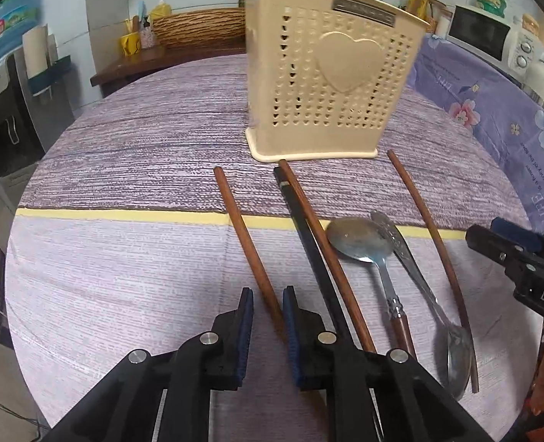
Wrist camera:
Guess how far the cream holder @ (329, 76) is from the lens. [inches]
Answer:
5.8 in
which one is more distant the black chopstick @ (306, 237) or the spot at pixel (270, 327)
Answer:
The black chopstick @ (306, 237)
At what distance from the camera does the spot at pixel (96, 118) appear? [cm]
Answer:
26.7 cm
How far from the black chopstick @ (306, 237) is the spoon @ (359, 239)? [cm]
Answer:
3.7 cm
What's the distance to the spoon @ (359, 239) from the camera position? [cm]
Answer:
15.0 cm
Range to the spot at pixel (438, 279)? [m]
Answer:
0.142 m
